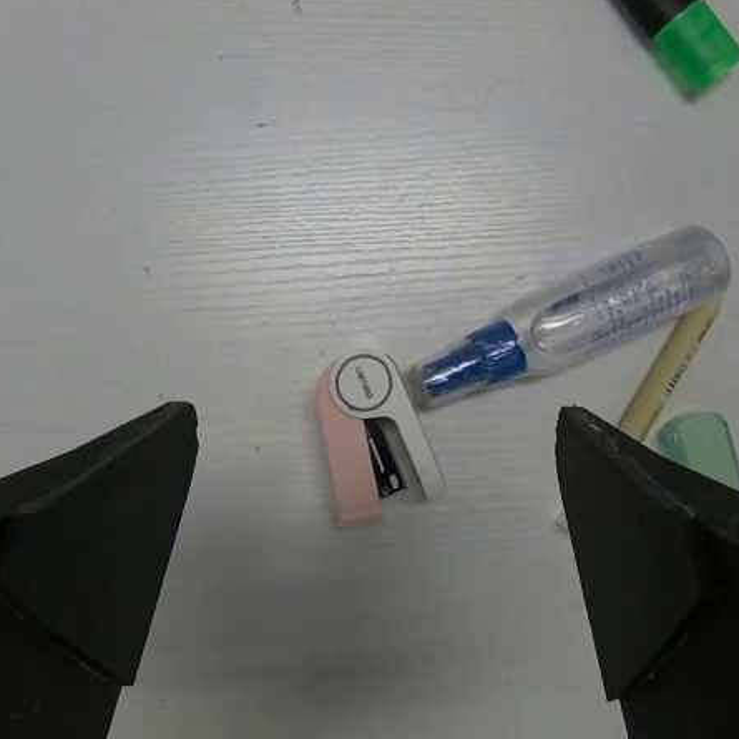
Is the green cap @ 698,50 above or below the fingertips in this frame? Above.
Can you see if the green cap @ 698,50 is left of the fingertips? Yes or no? No.
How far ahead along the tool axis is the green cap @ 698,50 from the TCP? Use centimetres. 18.8 cm.
